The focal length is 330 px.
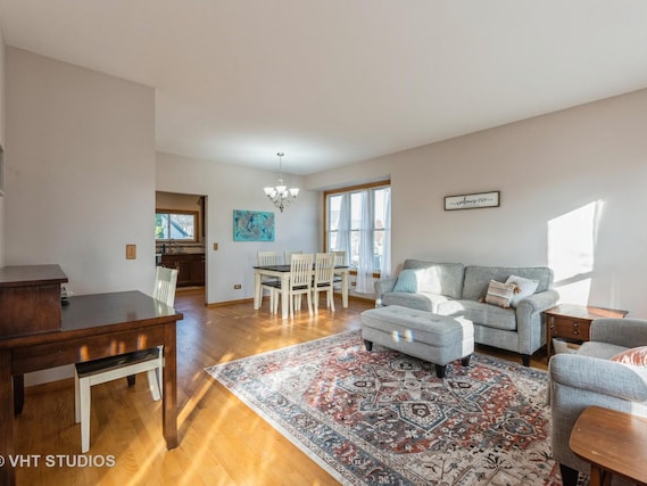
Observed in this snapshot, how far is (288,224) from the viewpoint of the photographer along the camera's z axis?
22.3 feet

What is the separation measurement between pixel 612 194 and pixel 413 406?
2.92 metres

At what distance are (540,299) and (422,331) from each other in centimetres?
134

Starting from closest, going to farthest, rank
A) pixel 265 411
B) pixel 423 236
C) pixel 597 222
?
pixel 265 411, pixel 597 222, pixel 423 236

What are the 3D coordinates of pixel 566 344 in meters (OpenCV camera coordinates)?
(2.25, 0.93, 3.07)

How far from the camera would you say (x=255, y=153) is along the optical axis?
17.2 feet

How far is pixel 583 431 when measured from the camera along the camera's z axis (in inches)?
45.3

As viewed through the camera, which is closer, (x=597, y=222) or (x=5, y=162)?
(x=5, y=162)

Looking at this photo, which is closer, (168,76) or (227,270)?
(168,76)

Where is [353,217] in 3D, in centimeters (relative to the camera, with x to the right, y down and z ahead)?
(59, -50, 661)

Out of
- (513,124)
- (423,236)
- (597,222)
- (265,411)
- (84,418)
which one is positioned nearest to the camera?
(84,418)

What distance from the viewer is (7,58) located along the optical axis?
2354mm

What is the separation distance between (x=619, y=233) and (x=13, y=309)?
4622 mm

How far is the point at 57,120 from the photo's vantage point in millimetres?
2530

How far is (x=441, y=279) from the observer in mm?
4348

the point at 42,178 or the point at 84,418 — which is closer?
the point at 84,418

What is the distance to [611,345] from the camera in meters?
2.20

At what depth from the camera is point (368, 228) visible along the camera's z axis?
6229 millimetres

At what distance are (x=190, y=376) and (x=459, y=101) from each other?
12.0 feet

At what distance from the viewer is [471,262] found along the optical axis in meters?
4.38

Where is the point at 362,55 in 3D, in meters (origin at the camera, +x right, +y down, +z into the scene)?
(0.29, -1.42, 2.49)

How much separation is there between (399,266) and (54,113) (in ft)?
14.8

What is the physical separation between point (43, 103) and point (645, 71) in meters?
4.84
